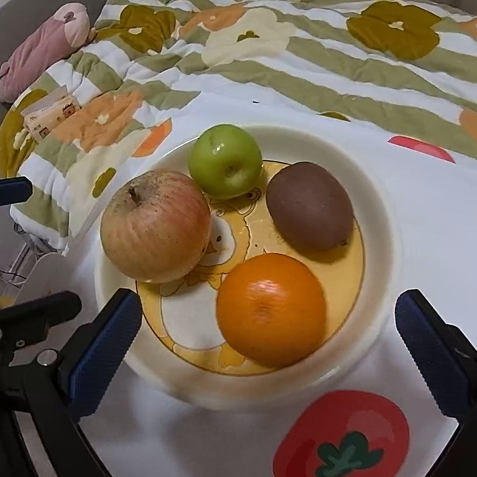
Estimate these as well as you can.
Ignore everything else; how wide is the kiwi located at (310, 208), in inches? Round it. 2 inches
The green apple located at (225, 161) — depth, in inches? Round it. 8 inches
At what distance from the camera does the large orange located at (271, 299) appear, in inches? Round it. 5 inches
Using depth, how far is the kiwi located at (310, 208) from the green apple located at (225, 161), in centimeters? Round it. 6 centimeters
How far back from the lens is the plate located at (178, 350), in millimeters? 167 millimeters
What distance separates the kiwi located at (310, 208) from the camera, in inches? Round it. 7 inches
